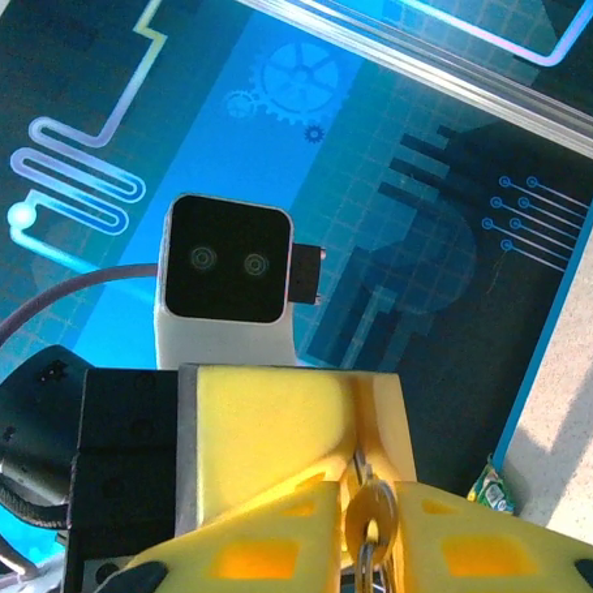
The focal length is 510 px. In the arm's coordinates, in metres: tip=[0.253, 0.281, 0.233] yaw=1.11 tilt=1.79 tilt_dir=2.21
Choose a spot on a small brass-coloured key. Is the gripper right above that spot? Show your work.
Small brass-coloured key: pixel (372, 521)
Spot straight below the gripper: (366, 507)
Gap right in the picture ≈ 0.001 m
Gap up in the picture ≈ -0.011 m
Picture right, in the arm's axes = (cos(yaw), sin(yaw)) = (cos(1.11), sin(1.11)) = (0.445, 0.896)
Picture up, in the arm's axes = (-sin(yaw), cos(yaw)) = (-0.896, 0.445)
Move = gap right × picture right + gap up × picture up = 0.001 × (0.445, 0.896) + (-0.011) × (-0.896, 0.445) = (0.010, -0.004) m
Goal = tip + move = (0.253, 0.281) + (0.010, -0.004) = (0.263, 0.277) m
Length of the move = √(0.010² + (-0.004)²) = 0.011 m
Lined up (within 0.02 m)? 0.011 < 0.02, so yes
